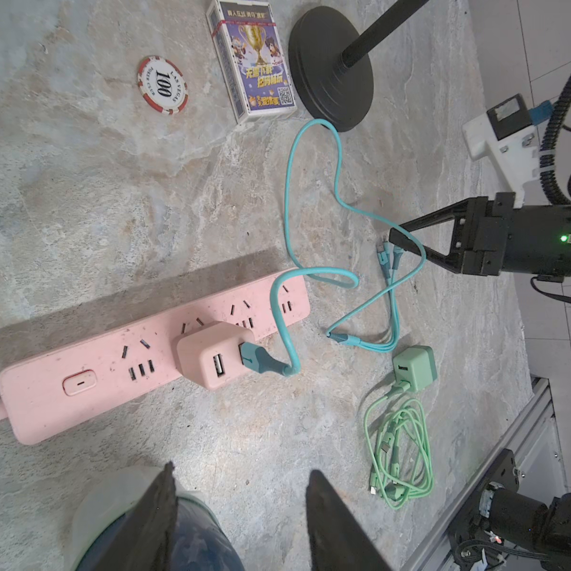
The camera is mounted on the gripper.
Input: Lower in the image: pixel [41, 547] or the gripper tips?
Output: pixel [41, 547]
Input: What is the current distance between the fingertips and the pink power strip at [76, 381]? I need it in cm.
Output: approx. 13.0 cm
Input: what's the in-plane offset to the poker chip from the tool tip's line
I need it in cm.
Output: 6.1 cm left, 11.6 cm up
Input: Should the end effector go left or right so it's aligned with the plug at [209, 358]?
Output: left
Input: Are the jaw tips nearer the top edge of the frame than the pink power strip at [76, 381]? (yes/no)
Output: no
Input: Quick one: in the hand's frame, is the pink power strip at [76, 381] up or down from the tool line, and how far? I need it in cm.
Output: 3.4 cm down
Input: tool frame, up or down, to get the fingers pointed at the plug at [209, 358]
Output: down
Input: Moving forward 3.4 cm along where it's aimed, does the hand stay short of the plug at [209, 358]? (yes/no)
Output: yes
